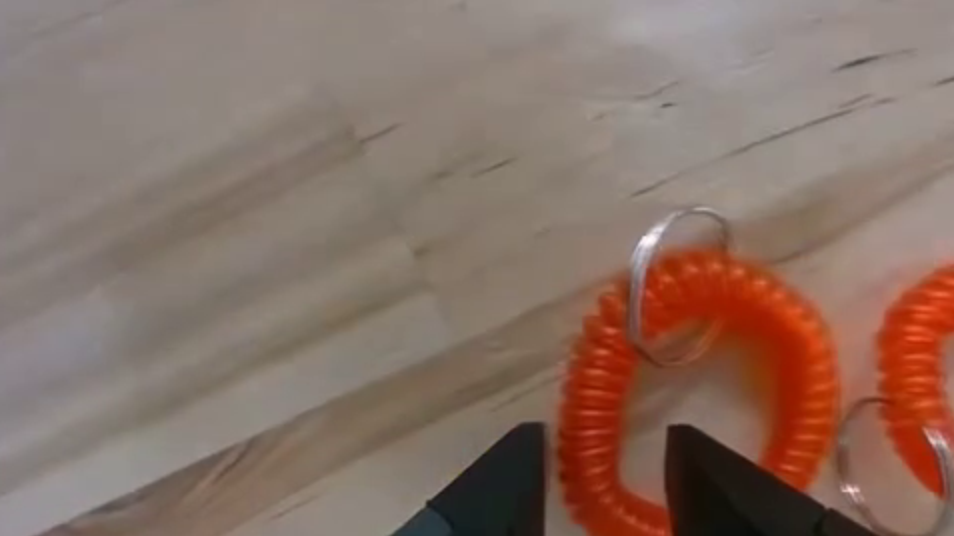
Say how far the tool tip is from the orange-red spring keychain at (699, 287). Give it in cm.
3.2

